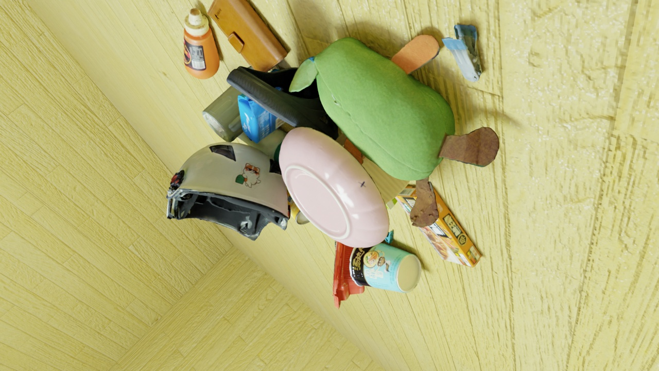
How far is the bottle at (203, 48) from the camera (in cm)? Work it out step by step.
Edges: (198, 8), (198, 78)
True size ≈ 12.6 cm
Size in the image = 78 - 8 = 70 px
Focal length ≈ 470 px
Depth = focal length * true size / size in the image = 470 * 12.6 / 70 = 84.6 cm
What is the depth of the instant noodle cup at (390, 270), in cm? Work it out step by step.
Edges: (350, 260), (421, 272)
True size ≈ 14.9 cm
Size in the image = sqrt((421 - 350)^2 + (272 - 260)^2) = 72 px
Depth = focal length * true size / size in the image = 470 * 14.9 / 72 = 97.3 cm
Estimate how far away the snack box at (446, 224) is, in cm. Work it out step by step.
Edges: (410, 184), (469, 267)
True size ≈ 16.0 cm
Size in the image = sqrt((469 - 410)^2 + (267 - 184)^2) = 102 px
Depth = focal length * true size / size in the image = 470 * 16.0 / 102 = 73.7 cm
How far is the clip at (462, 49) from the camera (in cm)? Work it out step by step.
Edges: (463, 24), (470, 81)
True size ≈ 5.4 cm
Size in the image = sqrt((470 - 463)^2 + (81 - 24)^2) = 57 px
Depth = focal length * true size / size in the image = 470 * 5.4 / 57 = 44.5 cm
